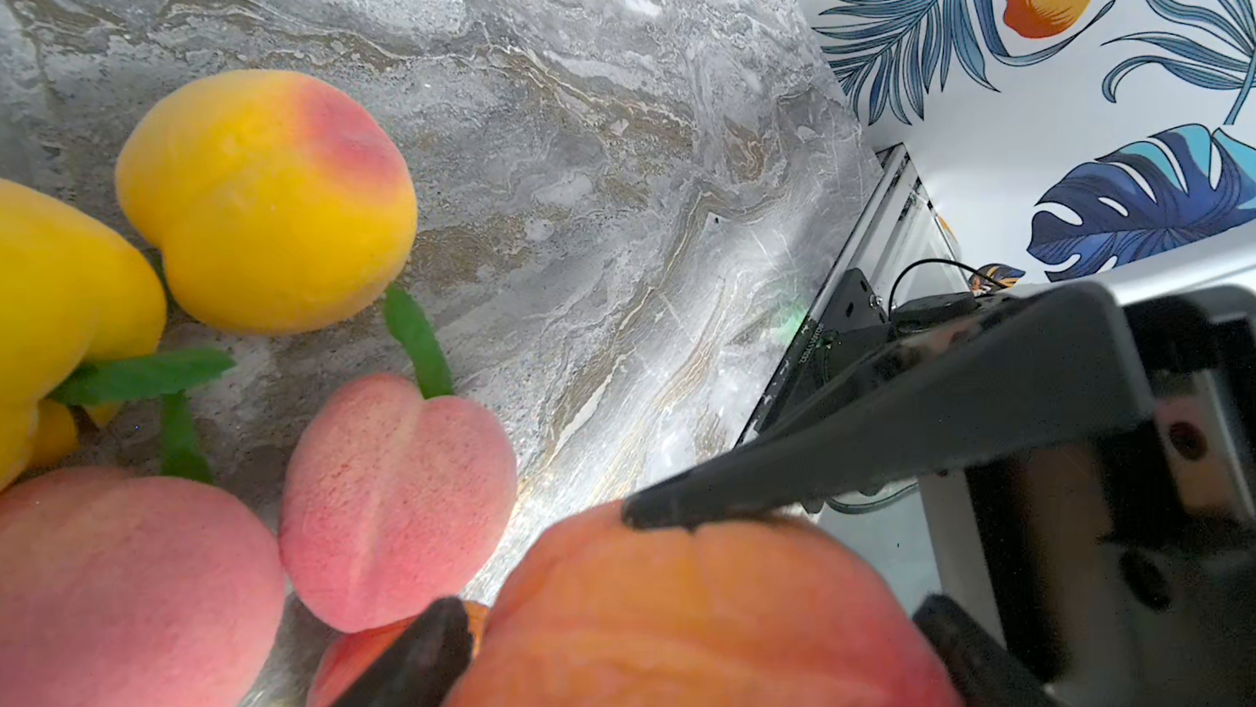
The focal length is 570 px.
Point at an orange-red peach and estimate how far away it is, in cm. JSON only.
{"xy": [704, 687], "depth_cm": 7.3}
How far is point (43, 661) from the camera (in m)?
0.124
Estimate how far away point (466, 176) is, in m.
0.276
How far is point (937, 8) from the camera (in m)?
0.539
